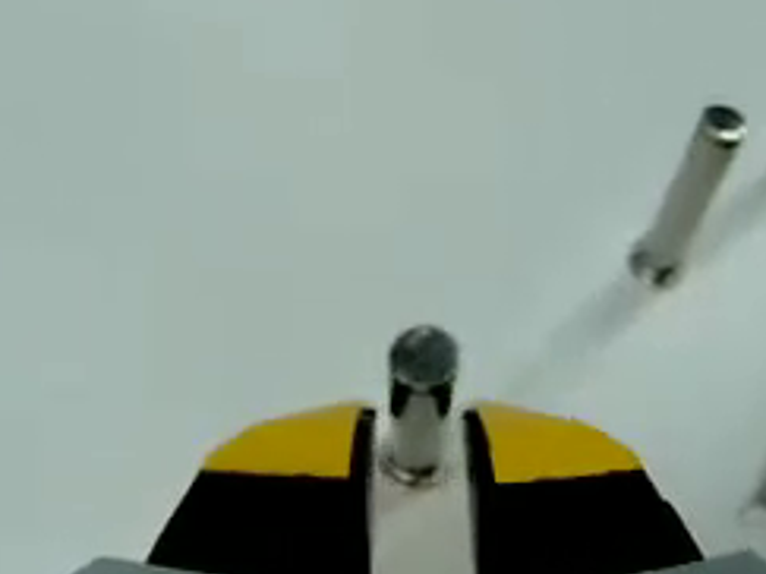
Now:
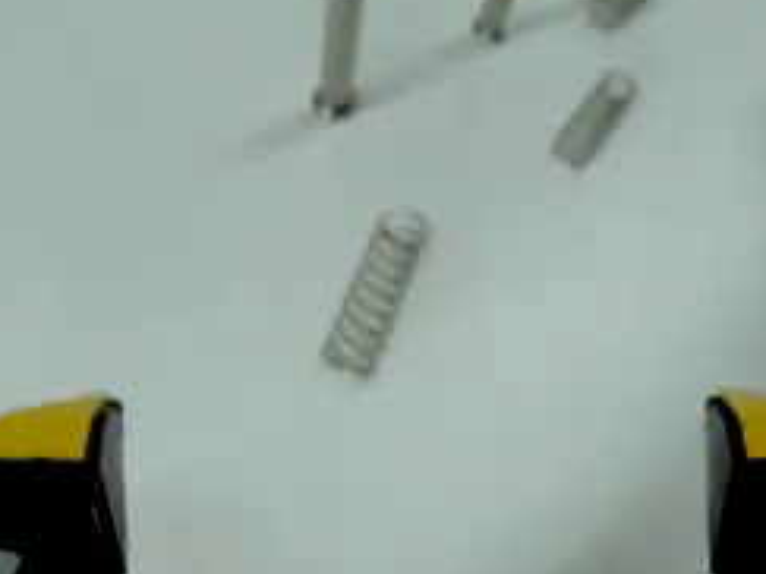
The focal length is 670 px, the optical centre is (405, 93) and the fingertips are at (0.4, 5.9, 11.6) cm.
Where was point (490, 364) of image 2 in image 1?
out of view
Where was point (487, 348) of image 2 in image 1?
out of view
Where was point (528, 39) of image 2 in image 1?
[717, 265]
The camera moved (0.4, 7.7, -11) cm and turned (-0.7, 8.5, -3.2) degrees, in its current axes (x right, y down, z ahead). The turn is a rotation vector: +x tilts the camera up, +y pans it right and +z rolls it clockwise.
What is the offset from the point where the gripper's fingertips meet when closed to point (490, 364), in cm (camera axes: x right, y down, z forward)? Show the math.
Same point in image 1: out of view, so can't triangulate
Depth: about 17.8 cm
Right of the camera: about 2.4 cm
Down from the camera: about 7.7 cm
From the fingertips = (right, down, depth) - fingertips = (2.4, 7.7, 17.8) - (0.4, 5.9, 11.6) = (2.0, 1.8, 6.2) cm
Between the fingers? no
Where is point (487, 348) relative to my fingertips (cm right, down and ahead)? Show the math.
Same point in image 1: out of view, so can't triangulate
Depth: about 18.2 cm
Right of the camera: about 2.3 cm
Down from the camera: about 7.3 cm
From the fingertips = (right, down, depth) - fingertips = (2.3, 7.3, 18.2) - (0.4, 5.9, 11.6) = (1.9, 1.4, 6.6) cm
Between the fingers? no
